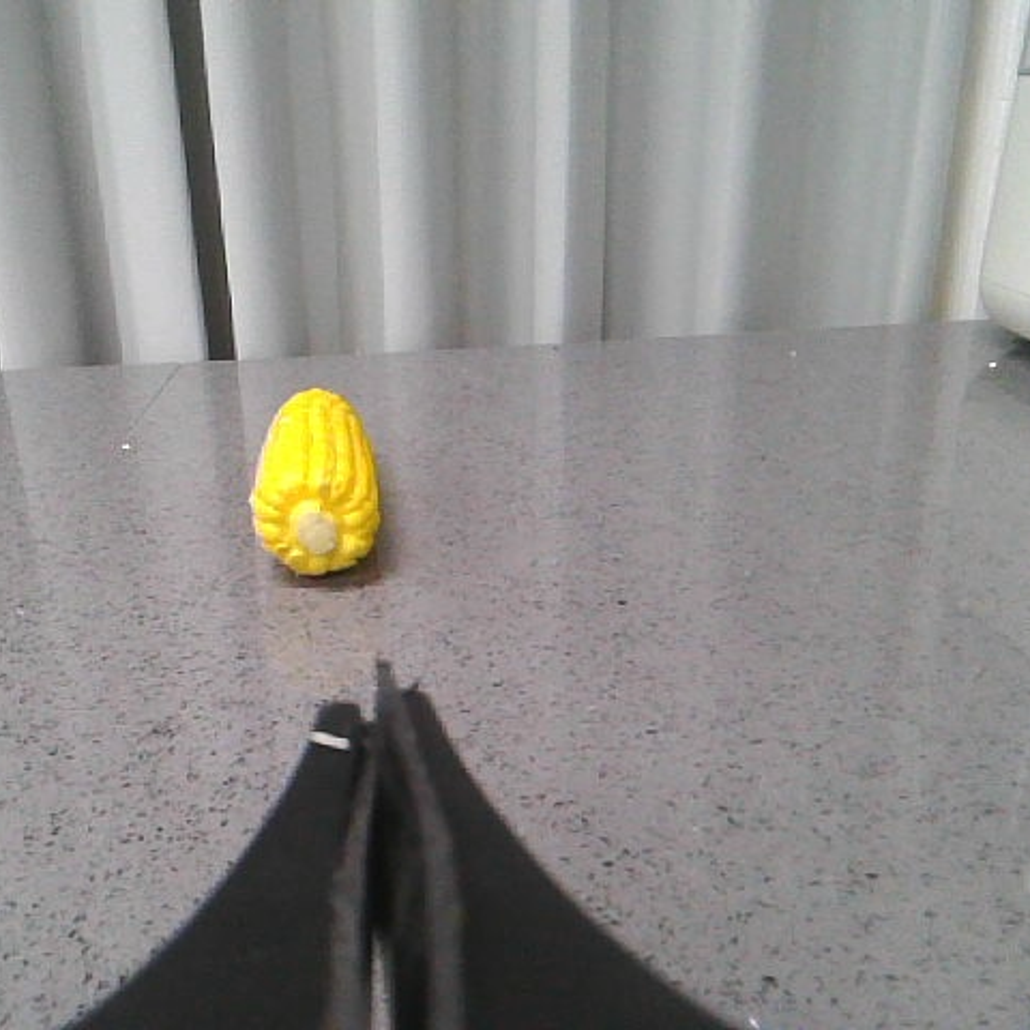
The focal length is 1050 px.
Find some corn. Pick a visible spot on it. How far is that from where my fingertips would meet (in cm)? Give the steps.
Where the fingertips would meet: pixel (387, 780), depth ≈ 11.7 cm
Corn: pixel (316, 505), depth ≈ 38.9 cm
Forward = object depth - fingertip depth = 38.9 - 11.7 = 27.2 cm
Right of the fingertips ≈ -1.9 cm
Down from the fingertips ≈ -2.6 cm
Total distance = √(forward² + right² + down²) = √(27.2² + (-1.9)² + (-2.6)²) = 27.4 cm
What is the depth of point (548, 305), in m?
0.758
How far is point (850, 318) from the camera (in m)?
0.780
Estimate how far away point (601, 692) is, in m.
0.323
